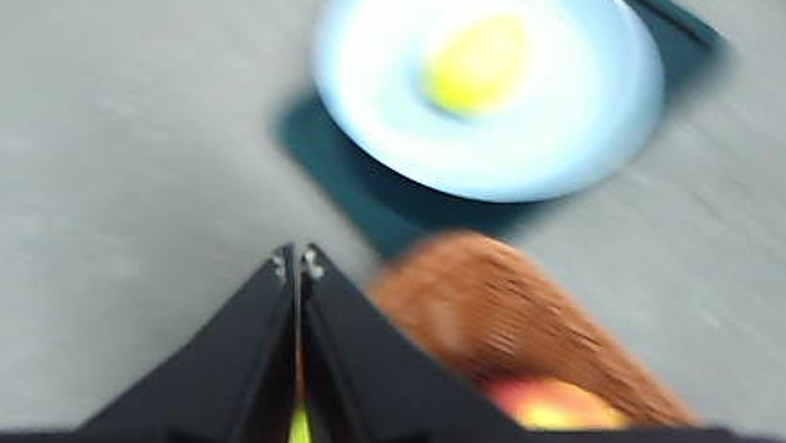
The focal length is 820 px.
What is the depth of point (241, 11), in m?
0.623
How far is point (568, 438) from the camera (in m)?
0.056
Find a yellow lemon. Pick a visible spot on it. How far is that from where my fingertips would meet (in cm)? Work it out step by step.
Where the fingertips would meet: pixel (297, 271), depth ≈ 13.3 cm
Yellow lemon: pixel (474, 69), depth ≈ 48.4 cm
Forward = object depth - fingertip depth = 48.4 - 13.3 = 35.1 cm
Right of the fingertips ≈ 10.4 cm
Down from the fingertips ≈ -4.8 cm
Straight-line distance = √(forward² + right² + down²) = √(35.1² + 10.4² + (-4.8)²) = 36.9 cm
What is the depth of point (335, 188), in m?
0.513
